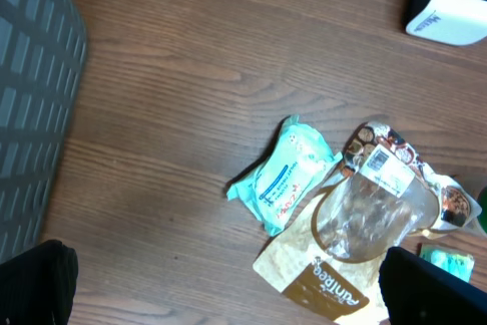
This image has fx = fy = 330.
(1) how far left-right is the white printed label near 383,169 relative to the hand
Measure in cm. Tell me briefly.
Solution: 17.2 cm to the right, roughly.
(2) How deep is the white printed label near 383,169 relative to the fingertips, in the gripper's pointing direction in cm? Tell me briefly.
Solution: That'd be 23.6 cm.
(3) How much farther forward along the approach axis is the teal packet near 275,186 than the fingertips in cm? Tell me briefly.
Solution: 22.7 cm forward.
(4) What direction, left or right, puts the gripper in line with the teal packet near 275,186? Tell me briefly.
Solution: I'd say right.
